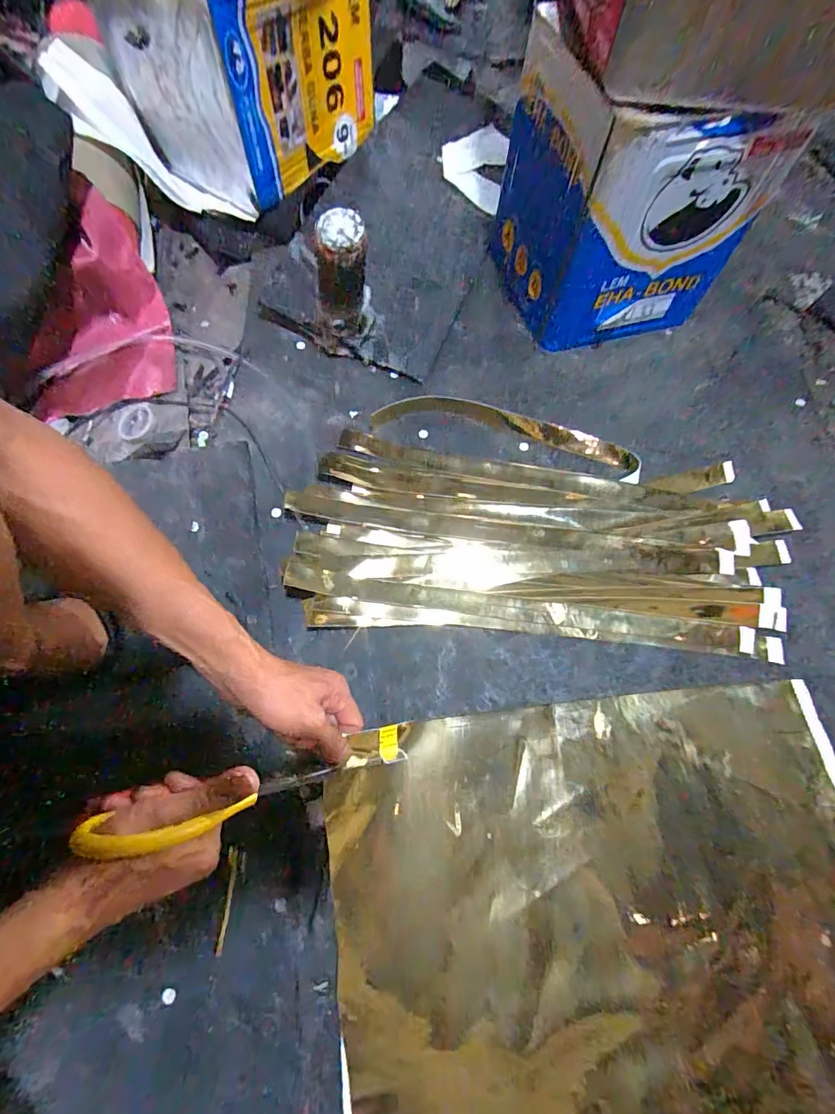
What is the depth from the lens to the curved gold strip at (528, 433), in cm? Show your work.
Edge pixels: (380, 408), (641, 462)
Physical size across the line of sight ≈ 33.6 cm
Apparent size = √((641 − 380)² + (462 − 408)²) = 267 px
Focal length ≈ 460 px
Distance = focal length × physical size ÷ apparent size = 460 × 33.6 ÷ 267 = 57.9 cm
